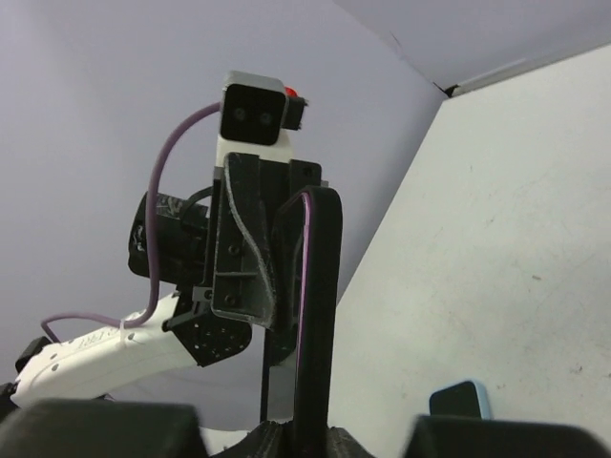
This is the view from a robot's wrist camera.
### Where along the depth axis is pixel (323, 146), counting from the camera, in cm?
69.6 centimeters

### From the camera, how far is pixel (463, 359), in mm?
403 millimeters

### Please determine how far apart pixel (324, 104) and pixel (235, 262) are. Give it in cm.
56.5 centimeters

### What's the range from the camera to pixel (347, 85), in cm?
69.2 centimeters

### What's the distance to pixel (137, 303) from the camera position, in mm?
657 millimeters

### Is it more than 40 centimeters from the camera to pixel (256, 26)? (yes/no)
yes

